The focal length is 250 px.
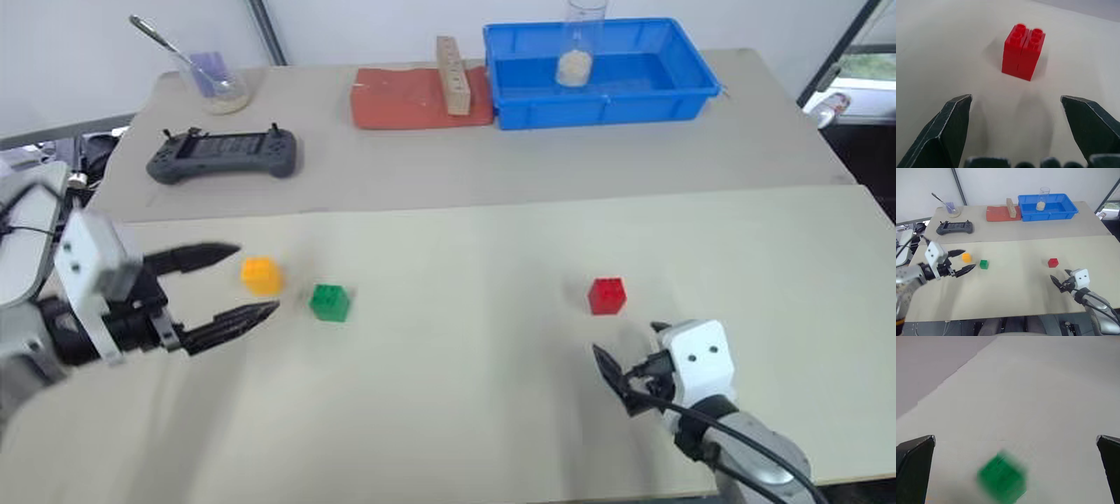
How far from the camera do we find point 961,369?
1.167ft

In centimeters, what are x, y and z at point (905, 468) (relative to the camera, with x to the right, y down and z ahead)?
(-3.0, 1.4, 6.9)

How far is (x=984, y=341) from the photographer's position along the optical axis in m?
0.40

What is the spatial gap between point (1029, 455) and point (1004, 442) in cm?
3.1

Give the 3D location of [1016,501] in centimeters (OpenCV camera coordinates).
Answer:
(0.8, 7.5, 22.1)

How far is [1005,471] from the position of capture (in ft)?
0.67

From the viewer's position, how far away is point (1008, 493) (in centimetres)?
19.7

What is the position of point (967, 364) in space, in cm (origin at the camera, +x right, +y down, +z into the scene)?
(-6.0, -8.2, 36.2)

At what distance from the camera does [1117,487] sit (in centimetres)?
8.9

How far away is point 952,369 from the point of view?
1.173 ft

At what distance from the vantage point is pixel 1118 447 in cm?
8.8

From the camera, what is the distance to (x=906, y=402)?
319 mm

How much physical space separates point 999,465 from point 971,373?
0.18 metres

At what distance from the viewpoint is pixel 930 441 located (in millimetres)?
95
